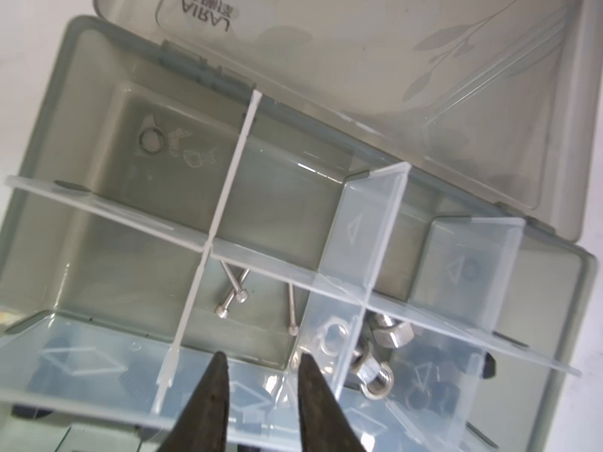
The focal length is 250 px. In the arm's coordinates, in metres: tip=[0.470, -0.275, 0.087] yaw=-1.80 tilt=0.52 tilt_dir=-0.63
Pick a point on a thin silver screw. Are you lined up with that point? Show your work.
Thin silver screw: pixel (223, 308)
Spot straight below the gripper: (239, 314)
Offset right in the picture ≈ -0.010 m
Offset up in the picture ≈ 0.005 m
Picture right, in the arm's axes = (cos(yaw), sin(yaw)) = (cos(-1.80), sin(-1.80)) = (-0.227, -0.974)
Picture up, in the arm's axes = (-sin(yaw), cos(yaw)) = (0.974, -0.227)
Move = offset right × picture right + offset up × picture up = -0.010 × (-0.227, -0.974) + 0.005 × (0.974, -0.227) = (0.007, 0.009) m
New position = tip + move = (0.470, -0.275) + (0.007, 0.009) = (0.477, -0.266) m
Distance to move = √(0.007² + 0.009²) = 0.011 m
Lined up (within 0.02 m)? 0.011 < 0.02, so yes
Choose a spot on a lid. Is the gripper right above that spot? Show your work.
Lid: pixel (401, 79)
Spot straight below the gripper: (239, 314)
Offset right in the picture ≈ 0.107 m
Offset up in the picture ≈ 0.142 m
Picture right, in the arm's axes = (cos(yaw), sin(yaw)) = (cos(-1.80), sin(-1.80)) = (-0.227, -0.974)
Picture up, in the arm's axes = (-sin(yaw), cos(yaw)) = (0.974, -0.227)
Move = offset right × picture right + offset up × picture up = 0.107 × (-0.227, -0.974) + 0.142 × (0.974, -0.227) = (0.114, -0.136) m
New position = tip + move = (0.470, -0.275) + (0.114, -0.136) = (0.584, -0.411) m
Distance to move = √(0.114² + (-0.136)²) = 0.177 m
Lined up (within 0.02 m)? 0.177 ≥ 0.02, so no
